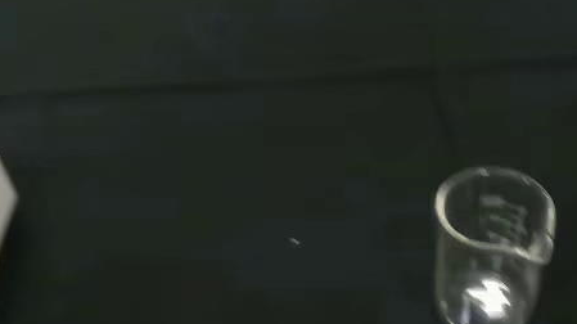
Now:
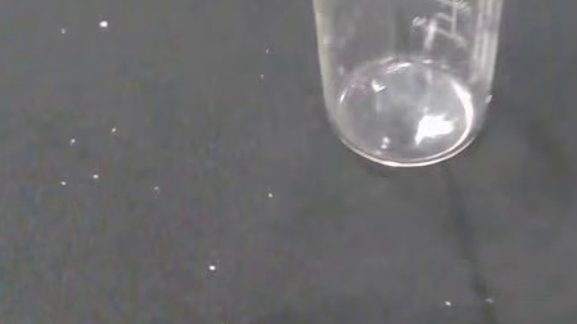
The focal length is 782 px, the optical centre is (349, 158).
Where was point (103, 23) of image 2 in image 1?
[294, 240]
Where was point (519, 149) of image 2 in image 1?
out of view
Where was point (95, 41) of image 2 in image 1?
[291, 252]
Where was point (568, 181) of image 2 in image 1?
out of view
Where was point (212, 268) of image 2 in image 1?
out of view
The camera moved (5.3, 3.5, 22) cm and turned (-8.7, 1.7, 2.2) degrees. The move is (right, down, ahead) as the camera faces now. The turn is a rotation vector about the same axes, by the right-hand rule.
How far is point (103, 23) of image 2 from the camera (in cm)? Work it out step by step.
In image 1: (294, 240)
Lens distortion: small
With the camera's turn undone = (294, 240) rotated by (8.7, -1.7, -2.2) degrees = (272, 124)
Disparity in x = 272 - 103 = 169 px
Pixels from centre = 272 - 349 = -77 px
Depth = (focal length × move right - pixels from centre × move ahead) / disparity = (782 × 5.3 - (-77) × 22) / 169 = (4144.6 - (-1694)) / 169 = 5838.6 / 169 = 34.5 cm
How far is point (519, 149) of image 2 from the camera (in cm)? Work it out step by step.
In image 1: out of view, so can't triangulate
Depth by eye ≈ 29.8 cm
